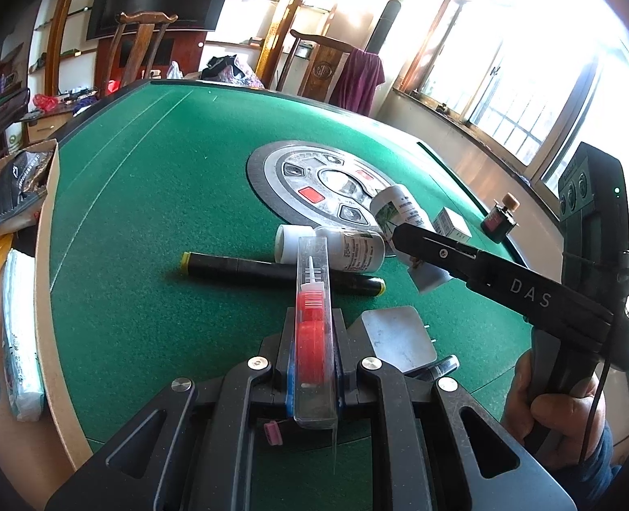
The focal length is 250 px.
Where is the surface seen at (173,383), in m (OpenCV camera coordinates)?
(-0.046, 0.042, 0.064)

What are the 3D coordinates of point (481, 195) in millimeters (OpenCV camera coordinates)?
(925, -334, 1136)

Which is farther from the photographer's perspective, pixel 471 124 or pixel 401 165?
pixel 471 124

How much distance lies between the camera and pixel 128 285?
0.129 meters

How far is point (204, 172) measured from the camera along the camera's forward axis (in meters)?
0.231

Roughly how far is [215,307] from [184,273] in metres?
0.034

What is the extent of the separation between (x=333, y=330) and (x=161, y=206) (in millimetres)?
176

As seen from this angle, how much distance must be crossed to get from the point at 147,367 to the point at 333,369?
10.2 cm

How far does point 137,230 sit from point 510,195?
54.8cm

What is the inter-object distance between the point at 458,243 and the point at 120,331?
20.1cm

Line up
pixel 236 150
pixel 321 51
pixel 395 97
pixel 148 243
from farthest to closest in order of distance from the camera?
pixel 395 97 > pixel 321 51 > pixel 236 150 > pixel 148 243

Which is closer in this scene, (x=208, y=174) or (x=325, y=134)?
(x=208, y=174)

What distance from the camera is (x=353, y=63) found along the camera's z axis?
3.206 feet

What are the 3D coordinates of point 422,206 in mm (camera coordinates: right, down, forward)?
(166, -75, 354)

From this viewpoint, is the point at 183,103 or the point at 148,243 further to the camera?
the point at 183,103

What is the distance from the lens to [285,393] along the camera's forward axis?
7.1 cm

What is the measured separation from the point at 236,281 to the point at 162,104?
0.409 metres

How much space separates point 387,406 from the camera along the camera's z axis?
0.199 ft

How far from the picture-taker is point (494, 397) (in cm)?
16.0

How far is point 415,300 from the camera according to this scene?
21.0cm

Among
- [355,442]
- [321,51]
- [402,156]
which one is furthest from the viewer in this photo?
[321,51]

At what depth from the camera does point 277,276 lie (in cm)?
16.1

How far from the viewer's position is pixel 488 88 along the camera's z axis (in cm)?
106.7
